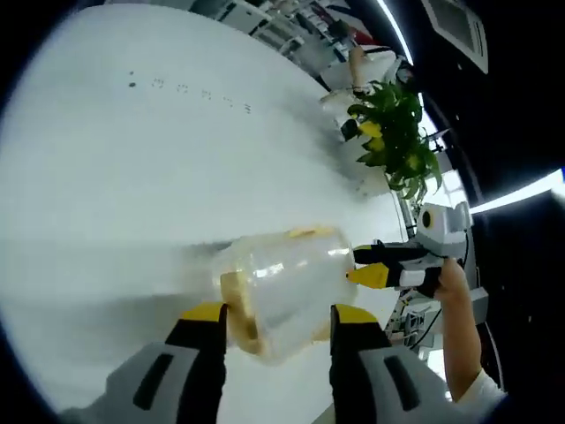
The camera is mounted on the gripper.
| the spot at (185, 276) → the spot at (290, 377) length (centimetres) | 19.9 |
| range to the spot at (190, 178) (centimetres) | 18.7 |
| range to the spot at (264, 117) (centimetres) | 32.4 |
| direct distance the spot at (190, 178)–the spot at (175, 83) (centimetres) | 17.6 |
| depth at the spot at (237, 163) (centimetres) | 24.4 |
| the spot at (185, 276) distance from lens (centimetres) | 15.5 |
